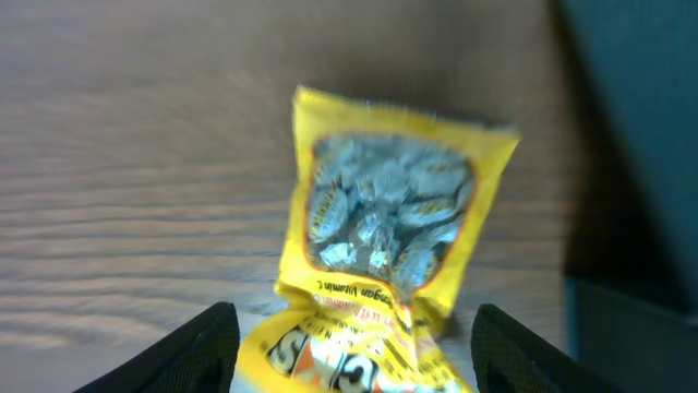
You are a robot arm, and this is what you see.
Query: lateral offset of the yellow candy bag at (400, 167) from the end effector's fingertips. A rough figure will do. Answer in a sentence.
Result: To line the gripper up with the yellow candy bag, it needs to move 22 mm to the right.
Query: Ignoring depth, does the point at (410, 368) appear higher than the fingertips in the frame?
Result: No.
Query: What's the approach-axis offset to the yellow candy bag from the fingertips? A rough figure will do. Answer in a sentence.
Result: Projected onto the approach axis, the distance from the fingertips to the yellow candy bag comes to 73 mm.
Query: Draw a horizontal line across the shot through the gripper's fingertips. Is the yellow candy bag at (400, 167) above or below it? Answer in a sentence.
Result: In the shot, the yellow candy bag at (400, 167) is above the gripper's fingertips.
